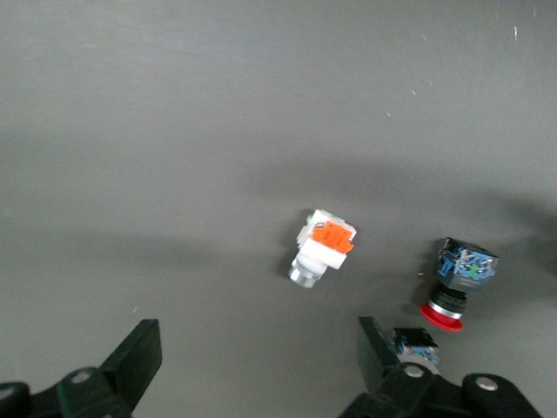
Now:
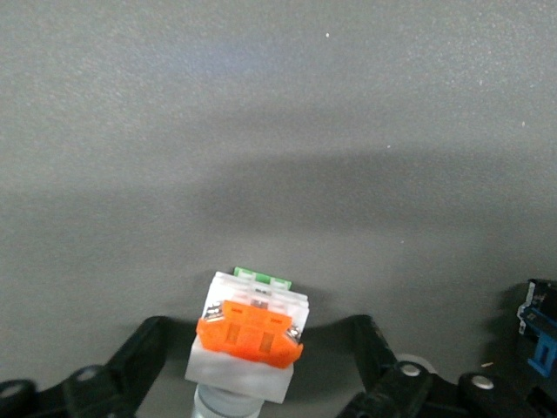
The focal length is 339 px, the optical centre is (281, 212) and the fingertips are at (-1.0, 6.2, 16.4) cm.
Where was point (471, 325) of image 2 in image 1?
[418, 254]
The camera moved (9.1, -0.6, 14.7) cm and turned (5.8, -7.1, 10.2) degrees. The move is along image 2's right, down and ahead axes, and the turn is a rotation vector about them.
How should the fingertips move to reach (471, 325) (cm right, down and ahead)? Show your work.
In image 1: (418, 254)
Lens distortion: small
Corrected for the turn = (418, 254) rotated by (-5.8, 7.1, -10.2) degrees = (481, 262)
Disparity in y = 262 - 325 = -63 px
Pixels from centre = 262 - 212 = 50 px
Depth = (focal length × move down - pixels from centre × move ahead) / disparity = (339 × (-0.6) - 50 × 14.7) / (-63) = (-203.4 - 735) / (-63) = -938.4 / (-63) = 14.9 cm
Right of the camera ≈ 8.5 cm
Down from the camera ≈ 5.0 cm
Offset = (right, down, depth) - fingertips = (8.5, 5.0, 14.9) - (-1.0, 6.2, 16.4) = (9.5, -1.2, -1.5) cm
Would closing now pinch that exact spot? no
